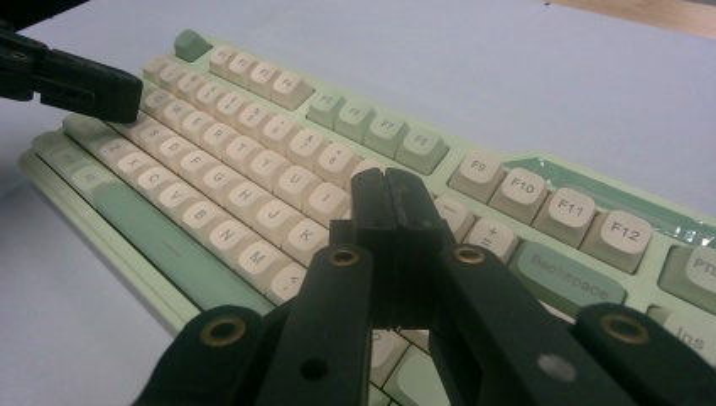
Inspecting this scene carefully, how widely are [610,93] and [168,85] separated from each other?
0.28 m

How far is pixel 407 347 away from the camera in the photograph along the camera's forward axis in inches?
4.83

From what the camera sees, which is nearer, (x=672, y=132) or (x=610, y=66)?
(x=672, y=132)

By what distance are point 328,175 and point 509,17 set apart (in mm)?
229

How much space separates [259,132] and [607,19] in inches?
10.97

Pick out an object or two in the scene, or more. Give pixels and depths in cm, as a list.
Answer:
- Backspace key (568, 279): 12.4 cm

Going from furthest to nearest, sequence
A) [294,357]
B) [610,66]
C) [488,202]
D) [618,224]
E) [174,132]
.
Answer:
1. [610,66]
2. [174,132]
3. [488,202]
4. [618,224]
5. [294,357]

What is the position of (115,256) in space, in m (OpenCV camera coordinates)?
(-0.108, 0.024, 0.163)

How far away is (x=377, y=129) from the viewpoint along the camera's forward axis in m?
0.17

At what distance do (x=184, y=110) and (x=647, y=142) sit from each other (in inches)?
10.23

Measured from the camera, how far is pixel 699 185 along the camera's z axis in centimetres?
18.4

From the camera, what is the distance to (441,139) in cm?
16.5

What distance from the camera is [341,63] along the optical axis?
277mm

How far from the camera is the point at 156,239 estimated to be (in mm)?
158

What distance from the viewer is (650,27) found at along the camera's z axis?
26.7cm

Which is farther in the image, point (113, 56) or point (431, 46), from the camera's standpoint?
point (113, 56)

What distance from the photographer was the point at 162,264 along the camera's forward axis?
0.499ft

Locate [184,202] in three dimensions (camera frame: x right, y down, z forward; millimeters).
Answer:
(-79, 0, 167)
